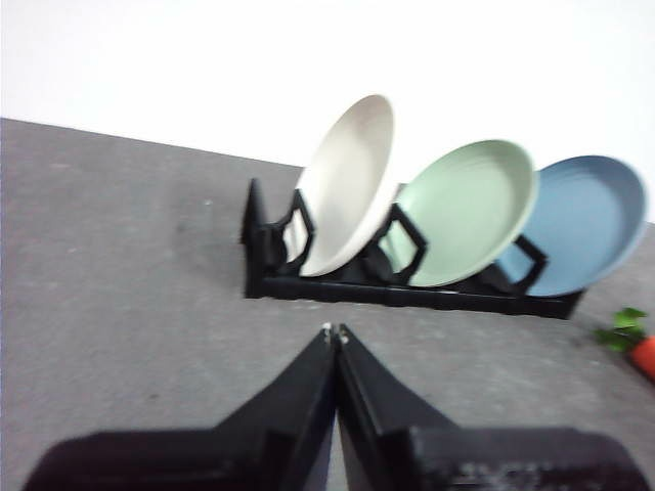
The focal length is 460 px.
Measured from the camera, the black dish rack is 20.5 inches away.
